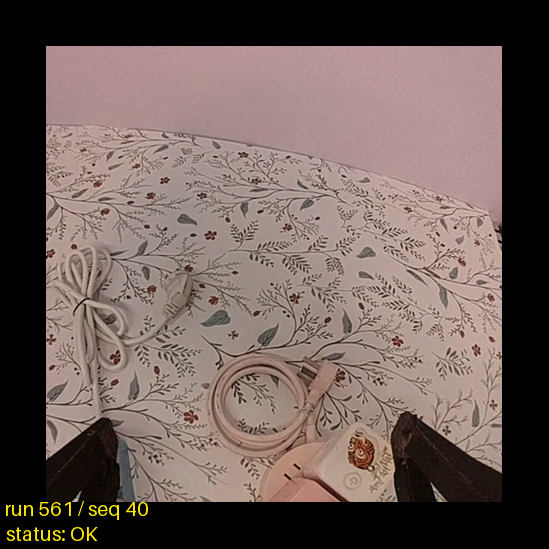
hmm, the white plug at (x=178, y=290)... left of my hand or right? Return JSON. {"value": "left"}
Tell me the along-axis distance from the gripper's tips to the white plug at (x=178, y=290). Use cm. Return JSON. {"value_cm": 24.9}
